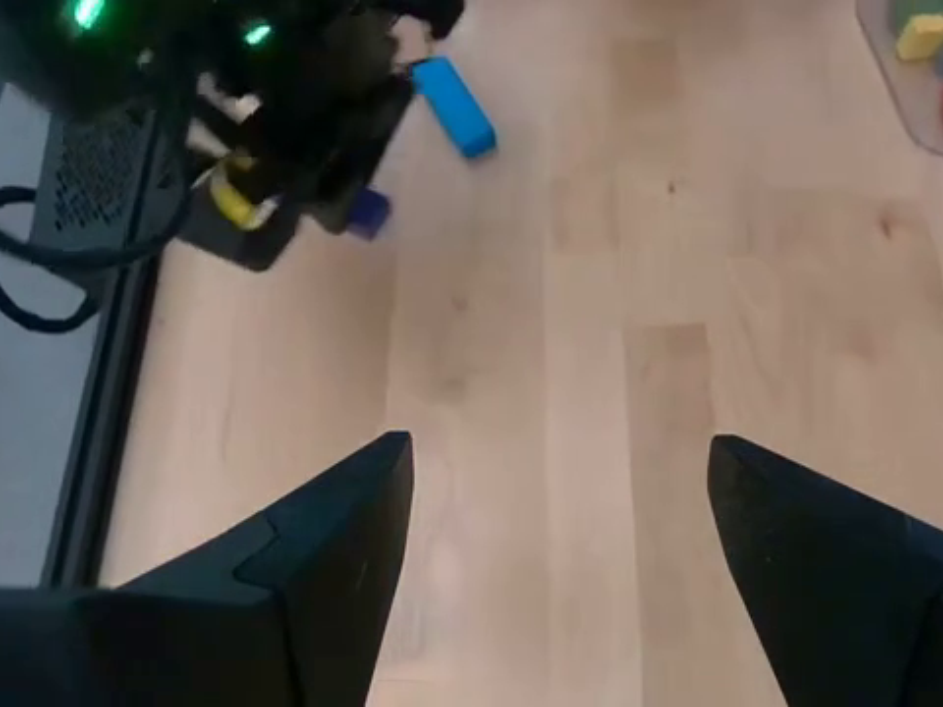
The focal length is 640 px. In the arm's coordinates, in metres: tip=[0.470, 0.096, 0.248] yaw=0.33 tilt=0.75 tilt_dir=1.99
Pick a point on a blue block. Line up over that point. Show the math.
Blue block: pixel (439, 85)
Spot straight below the gripper: (567, 574)
Error right in the image ≈ -0.076 m
Error up in the image ≈ 0.312 m
Image right, in the arm's axes = (cos(yaw), sin(yaw)) = (cos(0.33), sin(0.33)) = (0.946, 0.324)
Image up, in the arm's axes = (-sin(yaw), cos(yaw)) = (-0.324, 0.946)
Move = error right × image right + error up × image up = -0.076 × (0.946, 0.324) + 0.312 × (-0.324, 0.946) = (-0.173, 0.271) m
Goal = tip + move = (0.470, 0.096) + (-0.173, 0.271) = (0.297, 0.367) m
Distance to move = √((-0.173)² + 0.271²) = 0.322 m
Lined up before moving (within 0.02 m)? 0.322 ≥ 0.02, so no
